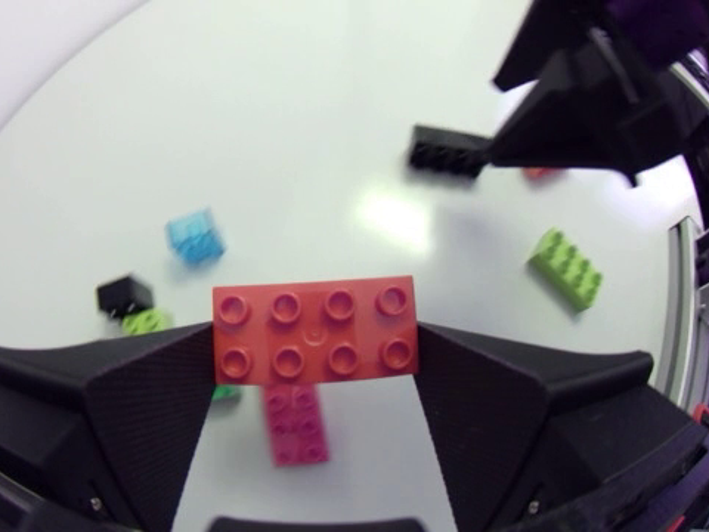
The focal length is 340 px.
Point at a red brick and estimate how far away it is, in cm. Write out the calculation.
Pixel: (316, 328)
Opposite edges: (311, 281), (318, 381)
Size in pixels = √((318 − 311)² + (381 − 281)²) = 100 px
True size ≈ 3.4 cm
Depth = focal length × true size ÷ size in pixels = 340 × 3.4 ÷ 100 = 11.6 cm
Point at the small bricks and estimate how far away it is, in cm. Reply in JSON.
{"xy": [195, 235], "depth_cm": 20.3}
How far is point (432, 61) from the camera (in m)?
0.32
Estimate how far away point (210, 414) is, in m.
0.18
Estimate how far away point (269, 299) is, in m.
0.11
